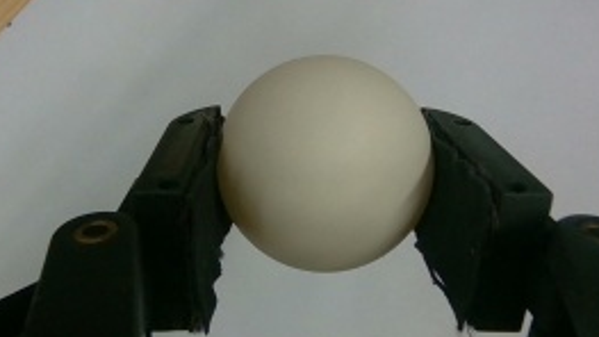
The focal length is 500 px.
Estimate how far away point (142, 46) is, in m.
0.274
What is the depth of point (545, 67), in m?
0.266
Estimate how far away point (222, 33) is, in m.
0.275
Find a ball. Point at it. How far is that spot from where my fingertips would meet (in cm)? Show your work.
Where the fingertips would meet: pixel (315, 165), depth ~ 11.4 cm
Ball: pixel (324, 169), depth ~ 8.4 cm
Ahead = object depth - fingertip depth = 8.4 - 11.4 = -3.0 cm
Right of the fingertips ~ -0.1 cm
Down from the fingertips ~ -0.1 cm
Straight-line distance = sqrt(ahead**2 + right**2 + down**2) = sqrt((-3.0)**2 + (-0.1)**2 + (-0.1)**2) = 3.0 cm
